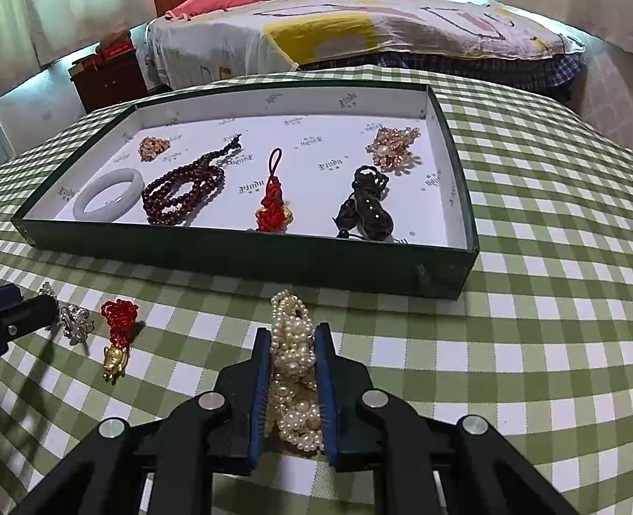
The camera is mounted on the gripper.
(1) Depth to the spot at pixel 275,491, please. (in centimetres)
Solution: approx. 9.9 cm
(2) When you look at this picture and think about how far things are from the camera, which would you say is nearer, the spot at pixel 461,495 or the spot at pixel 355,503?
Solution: the spot at pixel 461,495
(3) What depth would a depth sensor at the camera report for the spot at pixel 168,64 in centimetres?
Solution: approx. 126.9 cm
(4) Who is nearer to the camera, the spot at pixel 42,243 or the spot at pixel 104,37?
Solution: the spot at pixel 42,243
